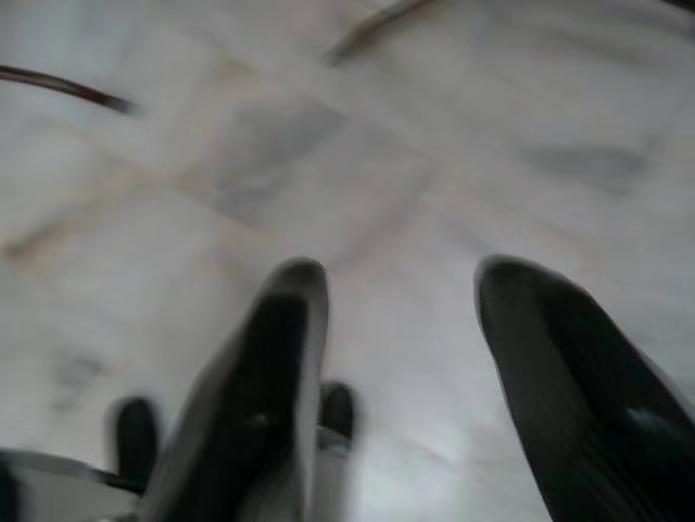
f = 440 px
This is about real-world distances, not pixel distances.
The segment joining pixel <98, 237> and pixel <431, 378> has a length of sixty-one centimetres.
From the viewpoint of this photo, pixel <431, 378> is sixty-four centimetres away.
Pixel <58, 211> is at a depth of seventy-eight centimetres.
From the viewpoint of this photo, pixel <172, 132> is seventy-nine centimetres away.
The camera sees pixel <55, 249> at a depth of seventy-seven centimetres.
